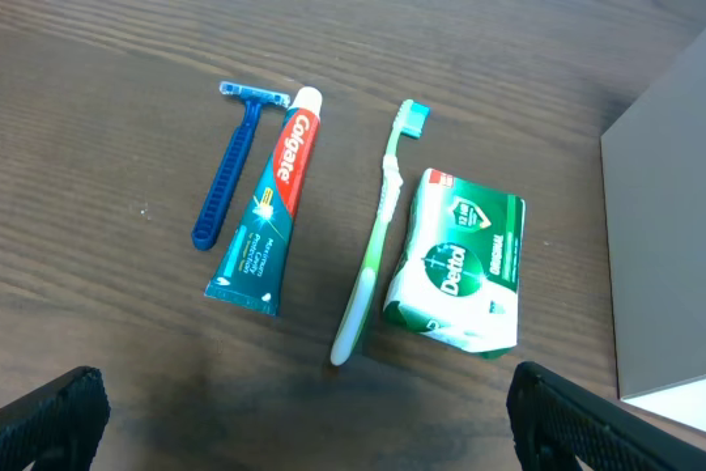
Question: Seen from the camera, is the motion right or left when the hand shifts sideways from where the green soap pack is to where the toothpaste tube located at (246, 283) is?
Answer: left

Question: Relative to the toothpaste tube, is steering to the right a move away from or toward it?
Answer: away from

